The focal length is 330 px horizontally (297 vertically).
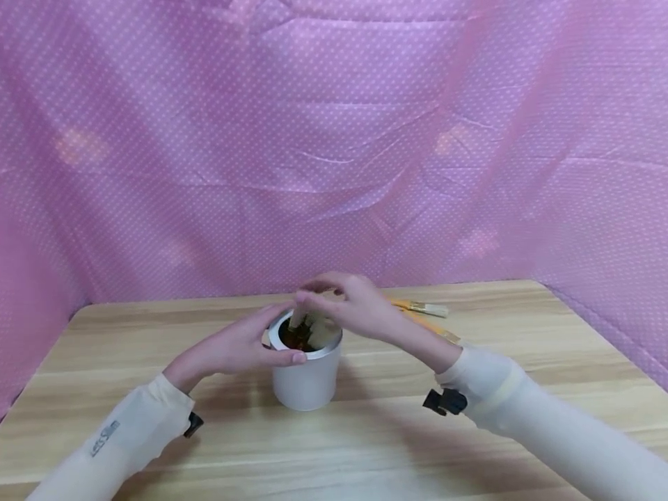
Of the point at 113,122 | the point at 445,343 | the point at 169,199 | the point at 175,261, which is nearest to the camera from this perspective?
the point at 445,343

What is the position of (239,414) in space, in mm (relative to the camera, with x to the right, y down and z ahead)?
(-138, 266, 478)

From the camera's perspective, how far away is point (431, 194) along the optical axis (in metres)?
0.638

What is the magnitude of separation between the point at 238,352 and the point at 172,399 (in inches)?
3.47

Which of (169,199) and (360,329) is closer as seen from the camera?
(360,329)

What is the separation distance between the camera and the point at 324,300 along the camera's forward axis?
408 mm

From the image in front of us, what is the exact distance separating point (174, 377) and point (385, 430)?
0.308 m

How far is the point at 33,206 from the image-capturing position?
499 mm

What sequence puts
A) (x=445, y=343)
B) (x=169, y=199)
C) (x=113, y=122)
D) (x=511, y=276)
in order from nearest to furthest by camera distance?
(x=445, y=343)
(x=113, y=122)
(x=169, y=199)
(x=511, y=276)

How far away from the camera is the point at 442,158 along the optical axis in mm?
602

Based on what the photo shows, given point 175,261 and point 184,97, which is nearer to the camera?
point 184,97

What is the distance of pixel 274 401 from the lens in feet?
1.679

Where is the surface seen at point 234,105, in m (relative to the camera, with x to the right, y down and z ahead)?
(-0.140, -0.226, 0.459)

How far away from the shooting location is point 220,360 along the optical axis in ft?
1.234

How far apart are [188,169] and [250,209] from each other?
0.411 feet

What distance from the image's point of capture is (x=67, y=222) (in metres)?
0.531

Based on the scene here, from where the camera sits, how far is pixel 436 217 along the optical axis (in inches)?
26.21

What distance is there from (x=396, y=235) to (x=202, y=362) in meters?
0.450

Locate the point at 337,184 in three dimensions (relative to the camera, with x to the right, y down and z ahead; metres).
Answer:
(0.005, -0.119, 0.554)

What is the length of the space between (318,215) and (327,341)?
0.846 feet

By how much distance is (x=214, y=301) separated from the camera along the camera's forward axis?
714 millimetres

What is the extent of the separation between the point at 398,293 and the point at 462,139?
1.158 ft

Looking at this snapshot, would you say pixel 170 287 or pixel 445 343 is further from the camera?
pixel 170 287
